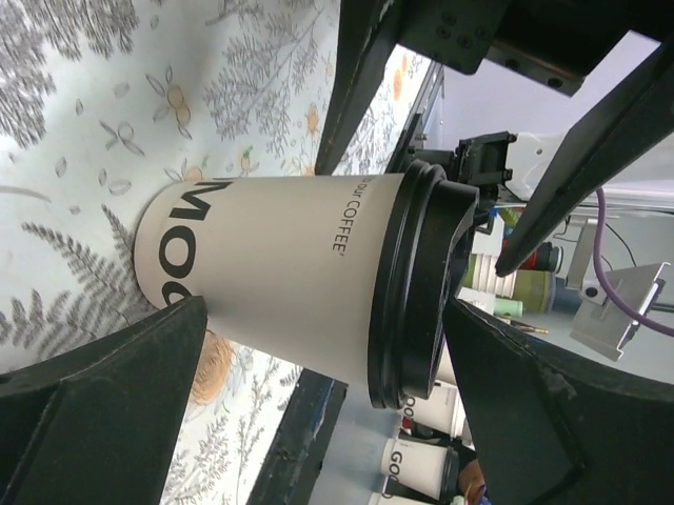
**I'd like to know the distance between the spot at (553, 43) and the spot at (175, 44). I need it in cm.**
15.7

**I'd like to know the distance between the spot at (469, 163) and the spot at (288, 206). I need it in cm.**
42.5

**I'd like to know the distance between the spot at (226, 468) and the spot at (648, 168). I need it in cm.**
44.1

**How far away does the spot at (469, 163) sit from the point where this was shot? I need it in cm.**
51.0

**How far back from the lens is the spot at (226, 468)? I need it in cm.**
24.9

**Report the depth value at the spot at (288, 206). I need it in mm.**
141

